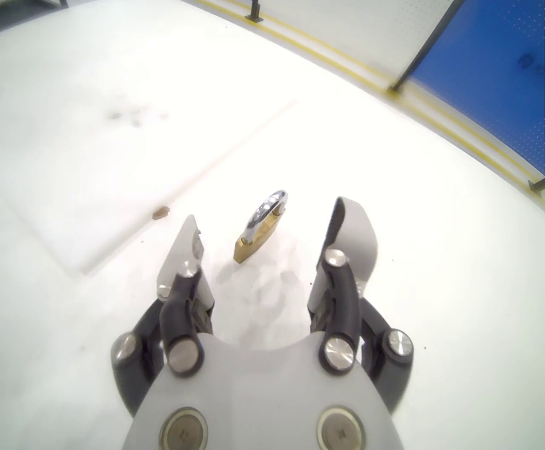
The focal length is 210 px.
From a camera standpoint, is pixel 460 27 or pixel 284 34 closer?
pixel 460 27

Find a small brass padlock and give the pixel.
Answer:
(257, 236)

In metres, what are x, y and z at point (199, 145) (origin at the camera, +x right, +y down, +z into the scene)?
(-0.067, -0.072, 0.206)

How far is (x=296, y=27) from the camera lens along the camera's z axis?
176.0cm

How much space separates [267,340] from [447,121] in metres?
2.237

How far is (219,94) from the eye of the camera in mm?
248

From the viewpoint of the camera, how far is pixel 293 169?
216mm

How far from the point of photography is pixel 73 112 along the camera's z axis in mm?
192

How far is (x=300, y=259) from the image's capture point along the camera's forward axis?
0.171m

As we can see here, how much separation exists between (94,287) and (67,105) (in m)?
0.192

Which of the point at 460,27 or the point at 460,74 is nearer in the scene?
the point at 460,27

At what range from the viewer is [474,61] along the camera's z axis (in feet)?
4.084

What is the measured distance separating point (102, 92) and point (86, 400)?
0.894 feet

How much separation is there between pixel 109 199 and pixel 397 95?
211.2 cm

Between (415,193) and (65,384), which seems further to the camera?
(415,193)

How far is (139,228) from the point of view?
15.6 cm

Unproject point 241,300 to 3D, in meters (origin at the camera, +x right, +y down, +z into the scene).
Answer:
(-0.018, 0.061, 0.148)

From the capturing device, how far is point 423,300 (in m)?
0.174
